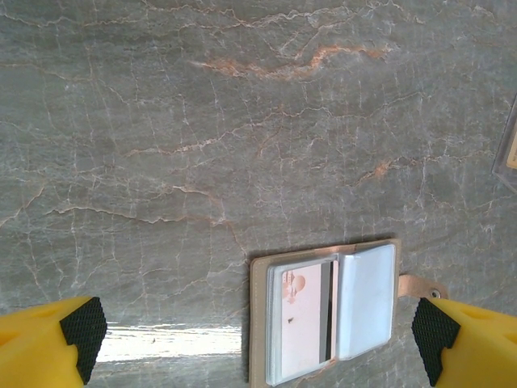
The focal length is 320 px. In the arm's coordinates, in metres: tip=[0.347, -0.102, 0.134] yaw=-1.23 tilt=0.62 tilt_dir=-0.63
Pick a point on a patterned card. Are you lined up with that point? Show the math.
Patterned card: pixel (303, 315)
Where the gripper would land if it went straight down: (161, 232)
Gap right in the image ≈ 0.100 m
Gap up in the image ≈ -0.076 m
Image right, in the arm's axes = (cos(yaw), sin(yaw)) = (cos(-1.23), sin(-1.23)) = (0.334, -0.942)
Image up, in the arm's axes = (-sin(yaw), cos(yaw)) = (0.942, 0.334)
Move = gap right × image right + gap up × image up = 0.100 × (0.334, -0.942) + (-0.076) × (0.942, 0.334) = (-0.038, -0.120) m
New position = tip + move = (0.347, -0.102) + (-0.038, -0.120) = (0.309, -0.222) m
Length of the move = √((-0.038)² + (-0.120)²) = 0.126 m
Lined up (within 0.02 m)? 0.126 ≥ 0.02, so no
